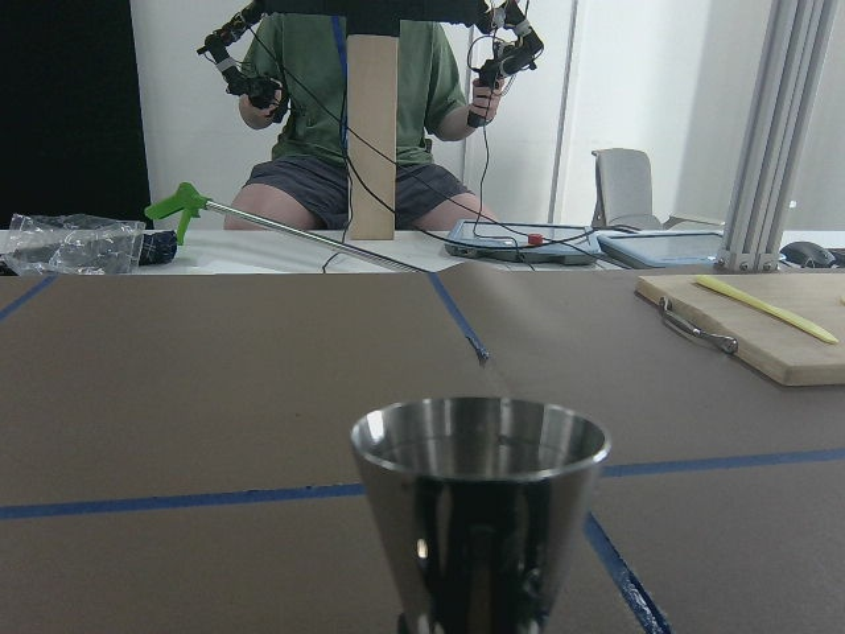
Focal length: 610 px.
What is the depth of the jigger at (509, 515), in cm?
16.6
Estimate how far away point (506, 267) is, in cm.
114.7
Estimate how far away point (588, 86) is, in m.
2.601
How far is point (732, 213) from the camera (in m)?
0.731
